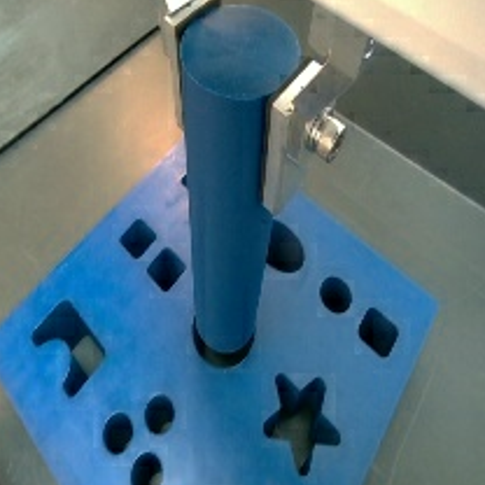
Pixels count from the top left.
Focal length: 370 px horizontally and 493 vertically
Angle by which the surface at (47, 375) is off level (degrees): 1
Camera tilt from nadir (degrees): 34
